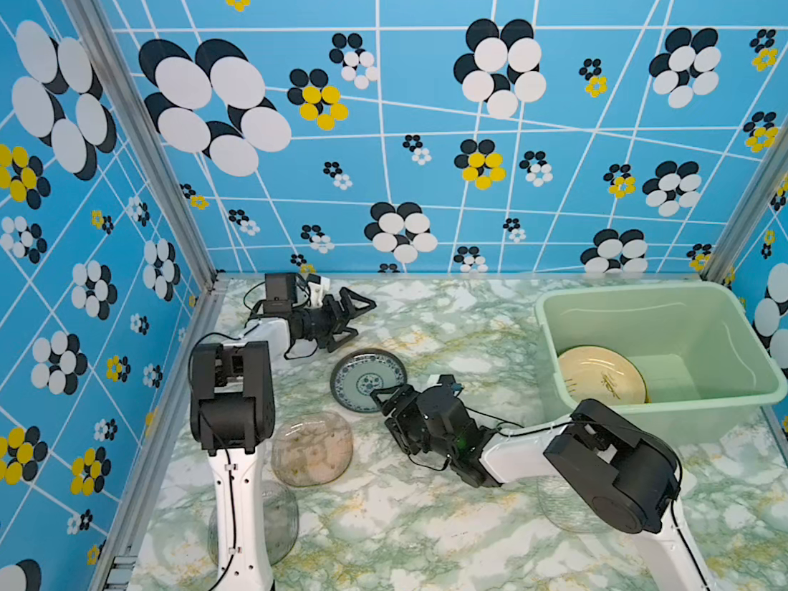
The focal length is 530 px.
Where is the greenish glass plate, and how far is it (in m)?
(280, 517), 0.879 m
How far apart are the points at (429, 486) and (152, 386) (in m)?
0.586
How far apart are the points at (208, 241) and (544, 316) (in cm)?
77.4
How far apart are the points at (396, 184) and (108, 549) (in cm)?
84.8
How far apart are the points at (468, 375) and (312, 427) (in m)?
0.318
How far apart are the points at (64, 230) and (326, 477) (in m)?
0.567
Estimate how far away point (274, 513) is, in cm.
88.4
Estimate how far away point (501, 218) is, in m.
1.154
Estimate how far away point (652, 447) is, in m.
0.581
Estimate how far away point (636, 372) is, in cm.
98.9
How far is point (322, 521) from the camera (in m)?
0.875
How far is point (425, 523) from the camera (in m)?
0.874
